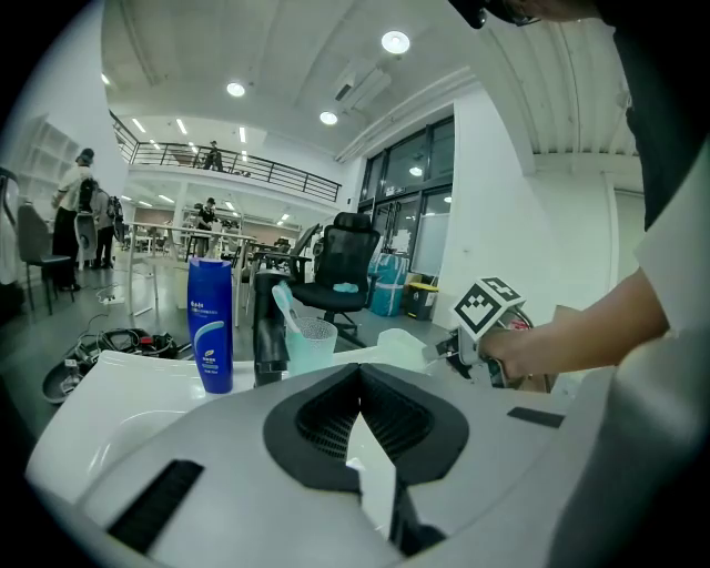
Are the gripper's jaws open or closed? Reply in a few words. Closed or nearly closed
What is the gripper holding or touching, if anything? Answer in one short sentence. The gripper doesn't appear to be holding any object.
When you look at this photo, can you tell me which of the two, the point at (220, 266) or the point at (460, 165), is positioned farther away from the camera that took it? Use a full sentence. Of the point at (220, 266) and the point at (460, 165), the one sitting further away is the point at (460, 165).
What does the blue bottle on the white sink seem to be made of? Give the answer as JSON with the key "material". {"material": "plastic"}
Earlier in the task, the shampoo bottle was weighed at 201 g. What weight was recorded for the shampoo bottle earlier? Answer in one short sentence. The shampoo bottle was recorded at 201 g.
